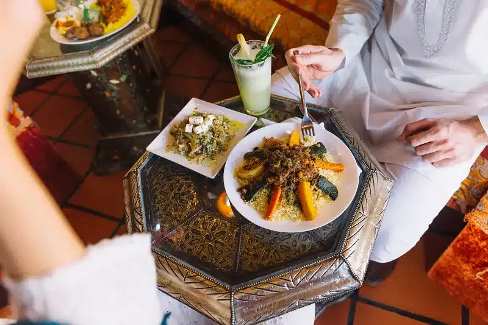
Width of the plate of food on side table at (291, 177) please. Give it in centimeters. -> 24.0 centimeters
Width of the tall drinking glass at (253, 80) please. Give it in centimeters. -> 7.2 centimeters
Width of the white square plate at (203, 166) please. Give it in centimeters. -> 16.4 centimeters
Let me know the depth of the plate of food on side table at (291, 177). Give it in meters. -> 0.750 meters
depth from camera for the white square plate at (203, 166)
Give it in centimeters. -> 83.5 centimeters
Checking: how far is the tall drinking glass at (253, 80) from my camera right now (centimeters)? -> 89.3 centimeters
